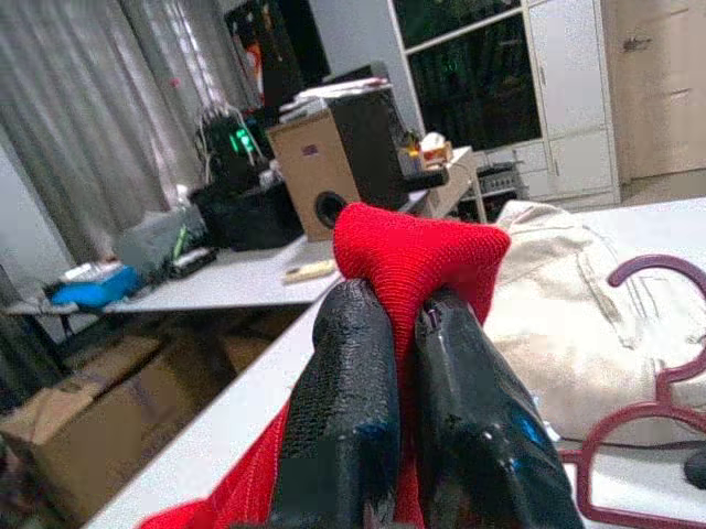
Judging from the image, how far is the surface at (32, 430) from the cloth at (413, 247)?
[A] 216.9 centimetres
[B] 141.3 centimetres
[B]
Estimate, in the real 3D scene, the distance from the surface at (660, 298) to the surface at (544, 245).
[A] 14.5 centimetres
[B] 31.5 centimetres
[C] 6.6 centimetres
[A]
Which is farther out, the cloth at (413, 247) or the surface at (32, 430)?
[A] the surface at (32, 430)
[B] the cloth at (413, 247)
[A]
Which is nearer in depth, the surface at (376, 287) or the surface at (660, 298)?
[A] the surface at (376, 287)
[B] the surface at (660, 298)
[A]
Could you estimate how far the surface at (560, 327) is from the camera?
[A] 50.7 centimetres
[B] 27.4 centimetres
[A]
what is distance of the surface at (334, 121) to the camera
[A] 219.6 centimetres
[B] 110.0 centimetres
[B]
